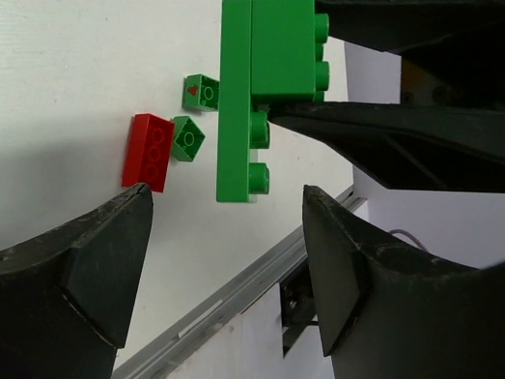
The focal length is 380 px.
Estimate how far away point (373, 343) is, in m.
0.071
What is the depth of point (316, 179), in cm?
63.9
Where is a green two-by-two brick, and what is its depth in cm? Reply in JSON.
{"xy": [273, 36], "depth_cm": 11.6}
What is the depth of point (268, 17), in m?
0.118
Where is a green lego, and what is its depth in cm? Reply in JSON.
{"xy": [187, 134], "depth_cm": 36.7}
